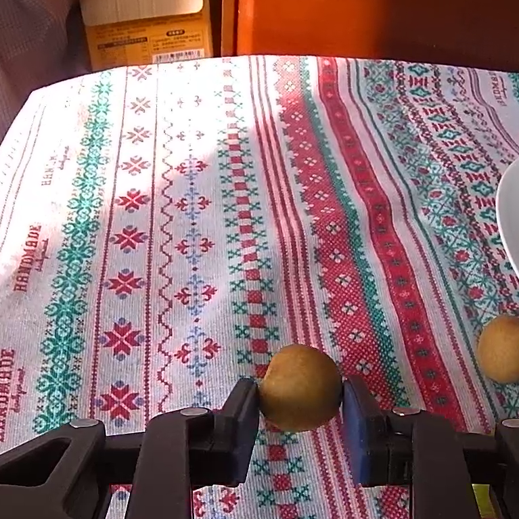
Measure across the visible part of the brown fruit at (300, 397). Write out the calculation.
Physical span: about 2.5 cm
Opposite edges: (300, 345), (300, 431)
Apparent span = 431 - 345 = 86 px
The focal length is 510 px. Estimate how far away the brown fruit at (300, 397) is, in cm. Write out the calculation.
Depth = focal length * physical span / apparent span = 510 * 2.5 / 86 = 14.8 cm
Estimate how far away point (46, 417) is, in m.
0.169
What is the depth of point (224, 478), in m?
0.100
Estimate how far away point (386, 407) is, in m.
0.193
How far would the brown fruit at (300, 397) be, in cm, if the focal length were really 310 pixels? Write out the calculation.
Depth = focal length * physical span / apparent span = 310 * 2.5 / 86 = 9.0 cm
